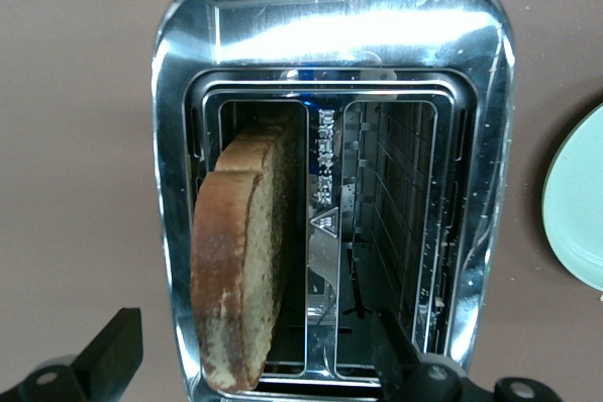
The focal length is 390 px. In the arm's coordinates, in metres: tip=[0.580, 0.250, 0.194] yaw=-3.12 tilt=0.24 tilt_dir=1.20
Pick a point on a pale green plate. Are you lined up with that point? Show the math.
Pale green plate: pixel (573, 199)
Going straight down, the gripper lands at: (258, 315)
Offset right in the picture ~ 0.248 m
Offset up in the picture ~ -0.025 m, after correcting for the viewing angle (in raw pixels, the point is above the landing spot)
Picture right, in the arm's axes = (cos(yaw), sin(yaw)) = (cos(-3.12), sin(-3.12)) = (-1.000, -0.022)
Picture up, in the arm's axes = (-sin(yaw), cos(yaw)) = (0.022, -1.000)
Move = offset right * picture right + offset up * picture up = 0.248 * (-1.000, -0.022) + (-0.025) * (0.022, -1.000) = (-0.249, 0.020) m
Goal = tip + move = (0.580, 0.250) + (-0.249, 0.020) = (0.331, 0.270) m
Distance to move = sqrt((-0.249)**2 + 0.020**2) = 0.250 m
Lined up (within 0.02 m)? 0.250 >= 0.02, so no
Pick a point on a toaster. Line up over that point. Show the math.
Toaster: pixel (386, 47)
Going straight down, the gripper lands at: (258, 315)
Offset right in the picture ~ 0.050 m
Offset up in the picture ~ 0.107 m
Picture right, in the arm's axes = (cos(yaw), sin(yaw)) = (cos(-3.12), sin(-3.12)) = (-1.000, -0.022)
Picture up, in the arm's axes = (-sin(yaw), cos(yaw)) = (0.022, -1.000)
Move = offset right * picture right + offset up * picture up = 0.050 * (-1.000, -0.022) + 0.107 * (0.022, -1.000) = (-0.048, -0.108) m
Goal = tip + move = (0.580, 0.250) + (-0.048, -0.108) = (0.532, 0.142) m
Distance to move = sqrt((-0.048)**2 + (-0.108)**2) = 0.118 m
Already lined up (within 0.02 m)? 0.118 >= 0.02, so no
